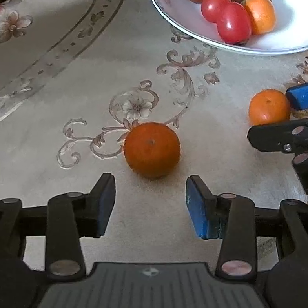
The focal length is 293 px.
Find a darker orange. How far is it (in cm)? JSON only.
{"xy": [151, 150], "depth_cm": 17.1}
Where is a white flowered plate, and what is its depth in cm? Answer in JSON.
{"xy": [301, 9], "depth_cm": 25.6}
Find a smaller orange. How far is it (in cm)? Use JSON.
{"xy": [268, 106], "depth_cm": 18.4}
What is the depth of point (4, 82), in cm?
24.3
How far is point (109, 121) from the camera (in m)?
0.21
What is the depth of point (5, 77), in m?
0.25
